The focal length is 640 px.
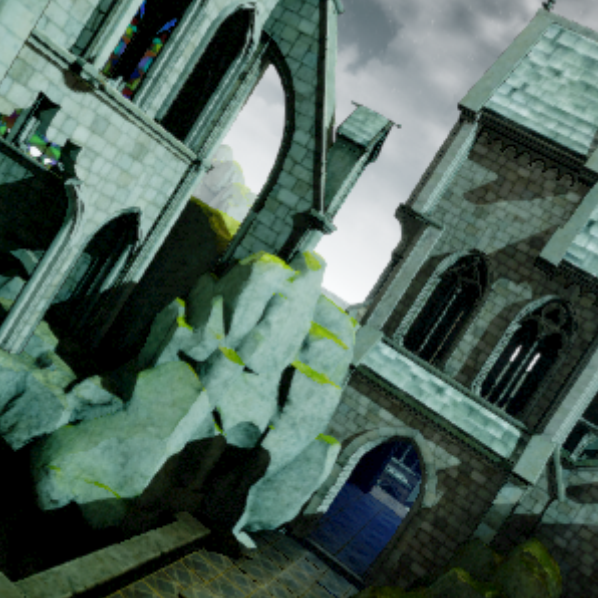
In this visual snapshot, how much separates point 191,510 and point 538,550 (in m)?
10.5

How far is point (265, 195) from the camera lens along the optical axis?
19210mm

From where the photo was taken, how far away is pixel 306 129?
19057 millimetres

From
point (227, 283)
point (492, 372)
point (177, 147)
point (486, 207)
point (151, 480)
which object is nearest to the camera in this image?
point (151, 480)

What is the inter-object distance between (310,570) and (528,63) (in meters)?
19.6

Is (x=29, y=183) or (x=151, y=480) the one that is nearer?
(x=151, y=480)

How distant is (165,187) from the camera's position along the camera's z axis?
19.8 meters

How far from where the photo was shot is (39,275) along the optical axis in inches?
692

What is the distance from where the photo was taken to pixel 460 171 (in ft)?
75.7

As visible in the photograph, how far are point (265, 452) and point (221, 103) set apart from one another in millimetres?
10685

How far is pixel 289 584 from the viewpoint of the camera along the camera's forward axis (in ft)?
60.8

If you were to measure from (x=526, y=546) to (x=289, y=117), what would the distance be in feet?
48.2

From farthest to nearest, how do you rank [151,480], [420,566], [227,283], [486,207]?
1. [486,207]
2. [420,566]
3. [227,283]
4. [151,480]

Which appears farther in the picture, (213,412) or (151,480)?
(213,412)

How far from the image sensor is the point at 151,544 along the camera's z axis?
14.8 metres

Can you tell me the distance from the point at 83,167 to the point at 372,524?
19.6 m

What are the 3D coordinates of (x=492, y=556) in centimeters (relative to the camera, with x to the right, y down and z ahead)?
(580, 772, 1868)

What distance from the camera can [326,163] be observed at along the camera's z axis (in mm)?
18933

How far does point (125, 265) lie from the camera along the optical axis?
2028 centimetres

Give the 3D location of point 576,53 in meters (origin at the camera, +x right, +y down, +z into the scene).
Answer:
(10.41, -9.14, 23.90)

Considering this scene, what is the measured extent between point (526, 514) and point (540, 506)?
0.53m

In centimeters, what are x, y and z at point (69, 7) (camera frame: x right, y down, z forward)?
(-488, -621, 1417)
